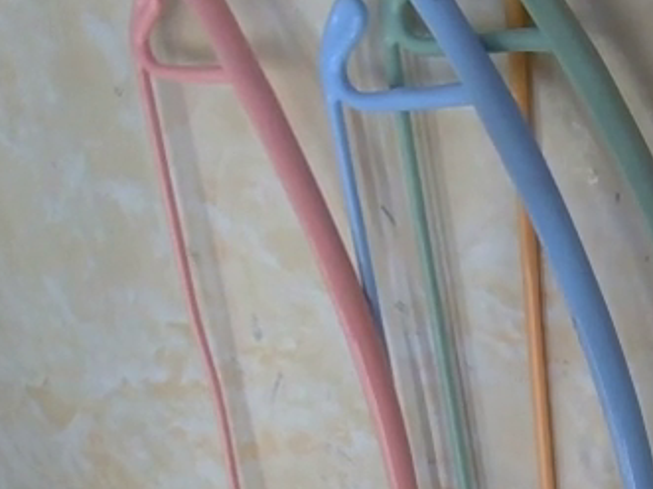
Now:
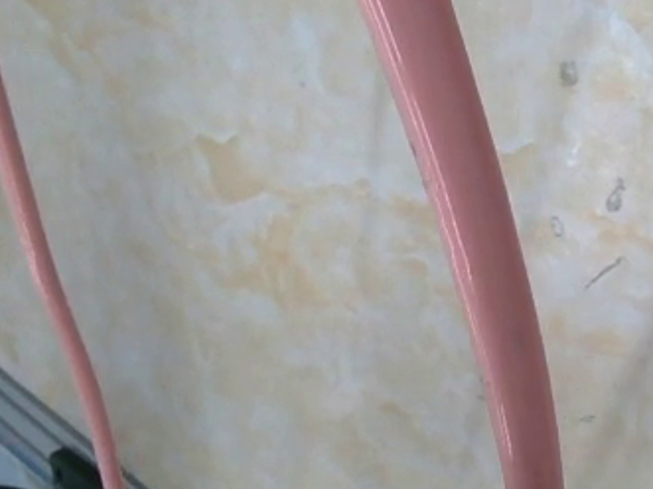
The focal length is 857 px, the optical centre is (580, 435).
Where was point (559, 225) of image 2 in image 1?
[237, 363]
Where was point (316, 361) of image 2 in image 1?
out of view
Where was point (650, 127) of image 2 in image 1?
[250, 269]
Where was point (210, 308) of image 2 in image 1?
out of view
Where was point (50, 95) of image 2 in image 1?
out of view
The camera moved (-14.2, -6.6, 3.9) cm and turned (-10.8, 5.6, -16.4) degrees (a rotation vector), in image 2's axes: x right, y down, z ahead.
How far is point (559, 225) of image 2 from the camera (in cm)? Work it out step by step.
In image 1: (237, 363)
Lens distortion: small
Corrected for the turn = (237, 363) rotated by (10.8, -5.6, 16.4) degrees = (180, 73)
Disparity in x = 180 − 559 = -379 px
Pixels from centre = 180 − 580 = -400 px
Depth = (focal length × move right − pixels from centre × move ahead) ÷ disparity = (857 × (-14.2) − (-400) × 3.9) ÷ (-379) = (-12169.4 − (-1560)) ÷ (-379) = -10609.4 ÷ (-379) = 28.0 cm
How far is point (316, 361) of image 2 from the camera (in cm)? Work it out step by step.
In image 1: out of view, so can't triangulate
Depth by eye ≈ 37.9 cm
